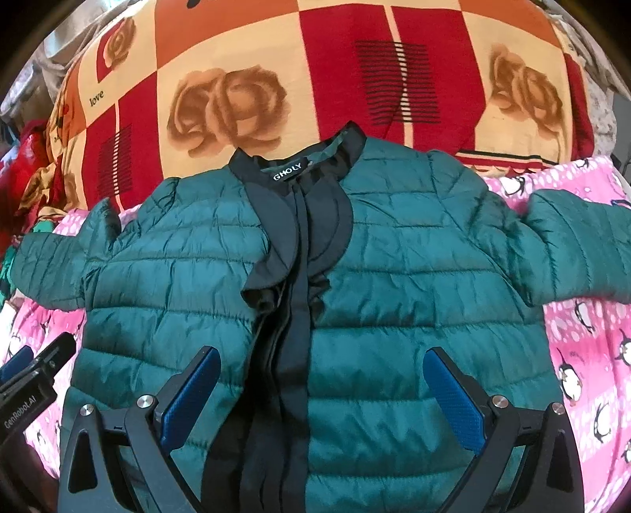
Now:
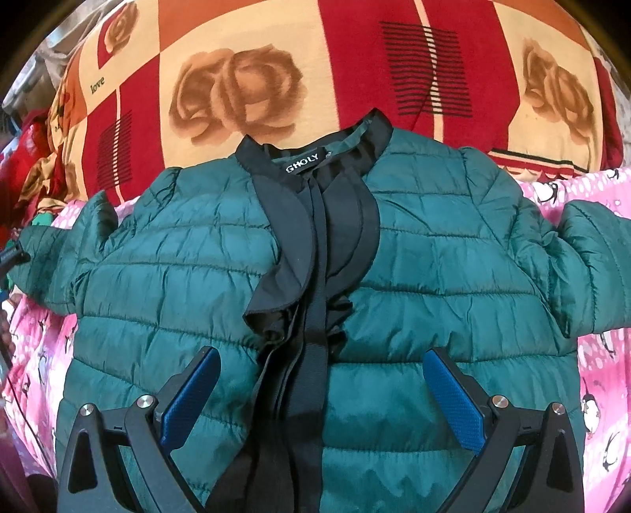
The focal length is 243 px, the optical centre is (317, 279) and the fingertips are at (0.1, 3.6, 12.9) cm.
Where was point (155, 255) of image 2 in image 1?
[162, 251]
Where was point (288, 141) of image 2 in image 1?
[275, 153]
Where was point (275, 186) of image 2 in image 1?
[264, 190]
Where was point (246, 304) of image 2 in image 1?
[243, 284]
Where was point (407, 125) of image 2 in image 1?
[379, 133]
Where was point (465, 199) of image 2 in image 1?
[430, 195]
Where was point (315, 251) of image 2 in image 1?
[298, 241]
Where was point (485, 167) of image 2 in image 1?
[450, 167]
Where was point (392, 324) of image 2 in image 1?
[362, 296]
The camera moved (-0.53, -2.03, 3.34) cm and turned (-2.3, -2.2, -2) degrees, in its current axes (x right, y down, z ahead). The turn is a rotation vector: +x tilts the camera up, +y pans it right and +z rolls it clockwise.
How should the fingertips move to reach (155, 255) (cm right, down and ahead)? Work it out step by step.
Same point in image 1: (162, 251)
Lens distortion: large, but it has little effect on this depth
With the camera's turn undone = (162, 251) rotated by (2.3, 2.2, 2) degrees = (175, 237)
Parallax in x = 175 - 155 = 20 px
Pixels from centre = 175 - 317 = -142 px
Depth = (focal length * move right - pixels from centre * move ahead) / parallax = (243 * (-0.53) - (-142) * 3.34) / 20 = (-128.79 - (-474.28)) / 20 = 345.49 / 20 = 17.3 cm
Right of the camera ≈ -13.8 cm
Down from the camera ≈ -2.1 cm
From the fingertips = (right, down, depth) - fingertips = (-13.8, -2.1, 17.3) - (0.1, 3.6, 12.9) = (-13.9, -5.7, 4.4) cm
Would closing now pinch that exact spot? no
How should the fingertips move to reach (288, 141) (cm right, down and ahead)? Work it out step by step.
Same point in image 1: (275, 153)
Lens distortion: too large to triangulate
Estimated depth ≈ 25.9 cm
Right of the camera ≈ -3.6 cm
Down from the camera ≈ -16.7 cm
From the fingertips = (right, down, depth) - fingertips = (-3.6, -16.7, 25.9) - (0.1, 3.6, 12.9) = (-3.7, -20.3, 13.0) cm
Would closing now pinch that exact spot? no
